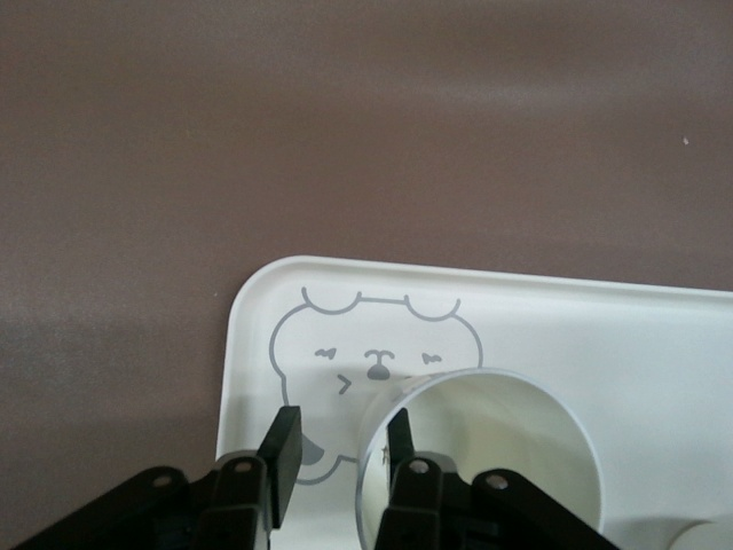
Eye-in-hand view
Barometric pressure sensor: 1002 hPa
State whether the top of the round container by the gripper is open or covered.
The top of the container is open.
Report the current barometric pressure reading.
The barometric pressure reading is 1002 hPa.
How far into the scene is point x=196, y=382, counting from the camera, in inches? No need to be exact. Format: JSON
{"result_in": 8}
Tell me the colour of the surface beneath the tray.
The surface beneath the tray is brown.
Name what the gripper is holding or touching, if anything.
The rim of a white cup
